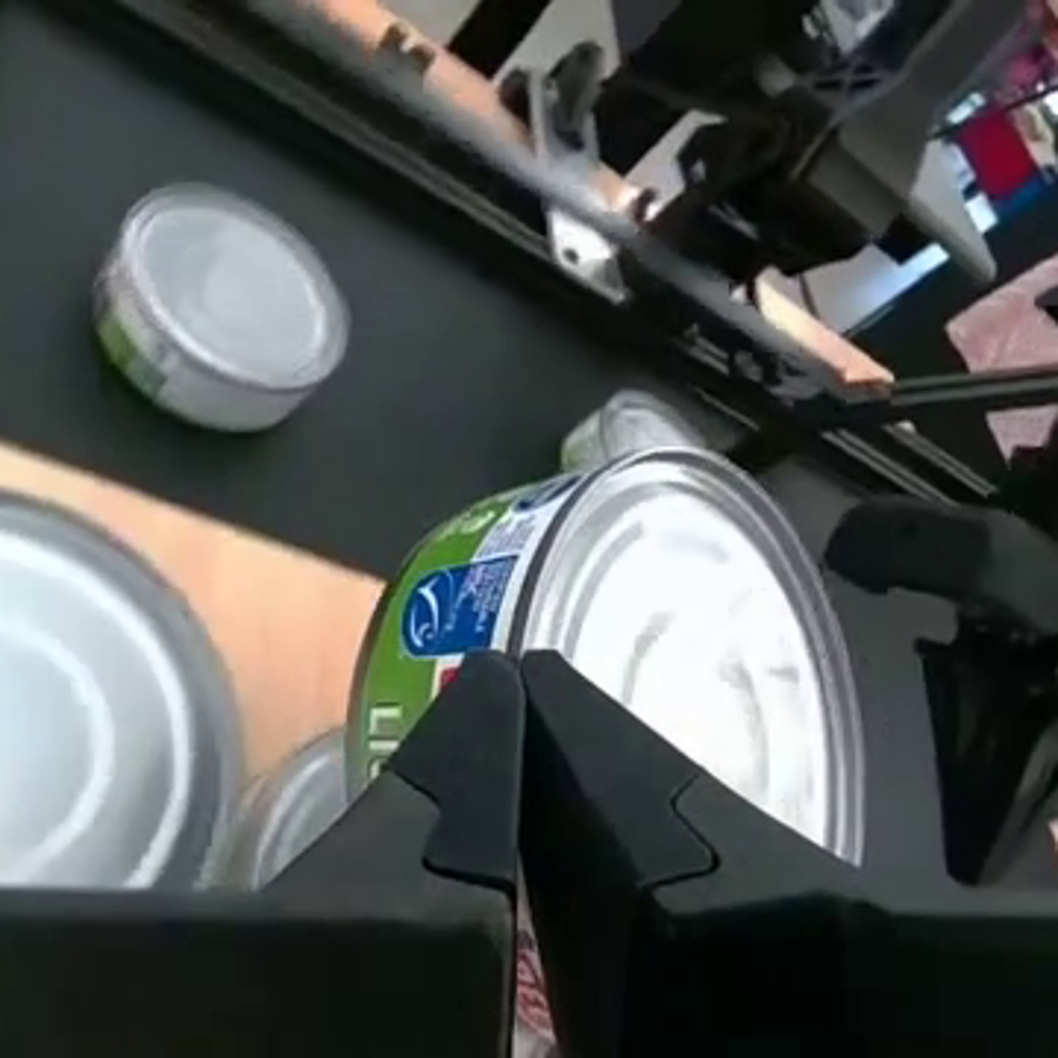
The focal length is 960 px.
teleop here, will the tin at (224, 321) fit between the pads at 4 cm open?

no

